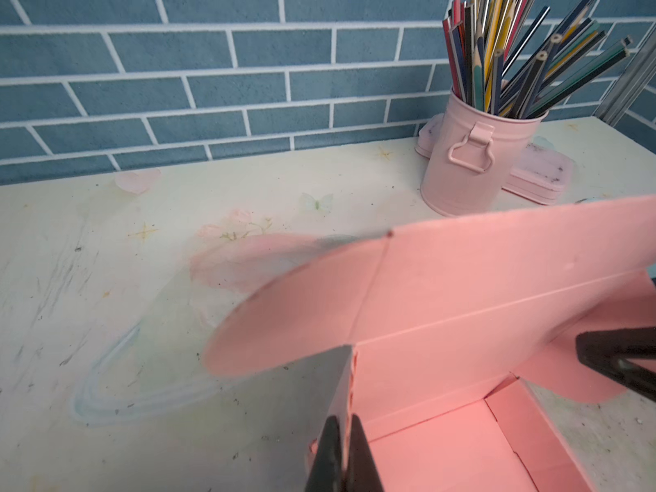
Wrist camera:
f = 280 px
i need the depth for the spot at [299, 36]
No need to be exact.
Answer:
About 36 centimeters.
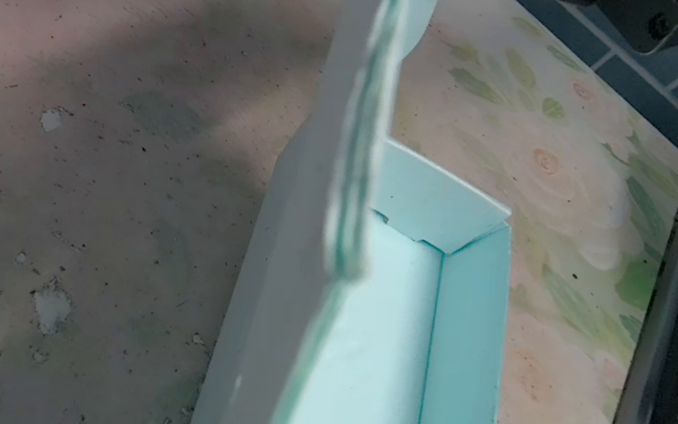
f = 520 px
i need the depth for the spot at [478, 124]
No need to be exact.
Answer:
About 46 centimeters.
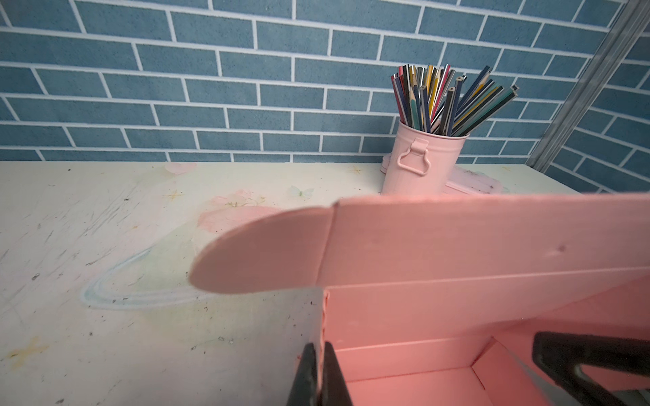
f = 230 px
i need the depth for the spot at [577, 128]
No need to be exact.
Answer:
About 54 centimeters.
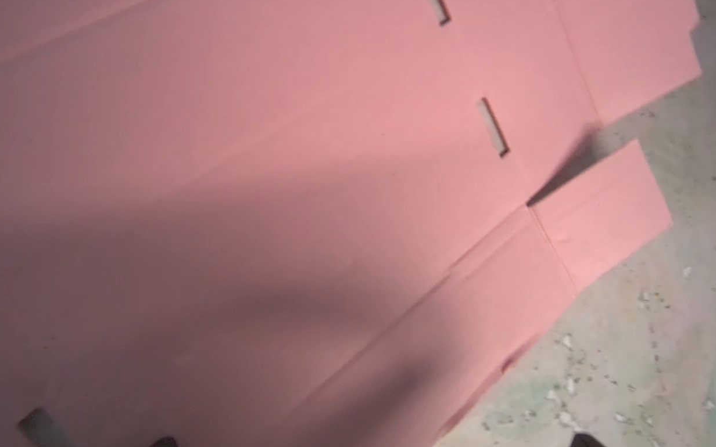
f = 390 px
i need the depth for the pink paper box blank at [250, 120]
No need to be exact.
Answer:
About 11 centimeters.
